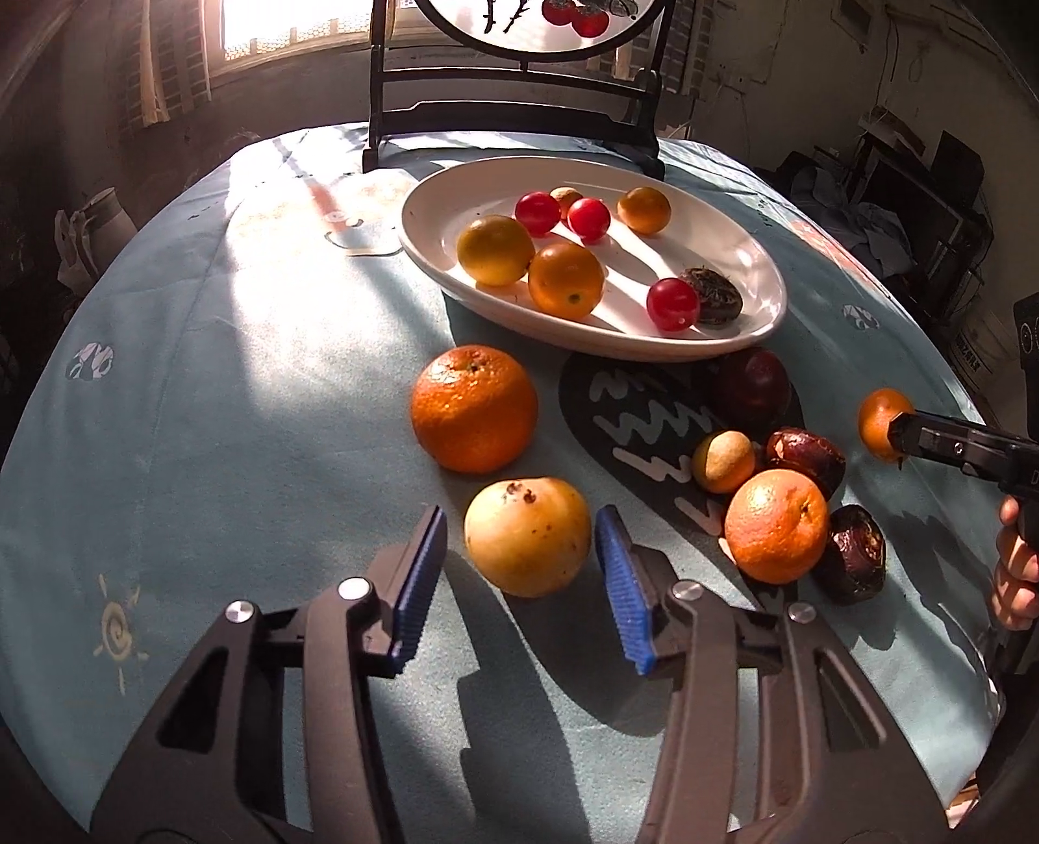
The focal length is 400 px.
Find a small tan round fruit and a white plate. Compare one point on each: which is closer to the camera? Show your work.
Small tan round fruit: at (528, 532), depth ≈ 10.2 cm
White plate: at (460, 195), depth ≈ 26.6 cm
Depths: 10.2 < 26.6
Closer: small tan round fruit
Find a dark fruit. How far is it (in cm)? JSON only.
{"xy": [806, 452], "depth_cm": 13.0}
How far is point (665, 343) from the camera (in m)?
0.151
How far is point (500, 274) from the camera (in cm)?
19.4
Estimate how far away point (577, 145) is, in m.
0.475
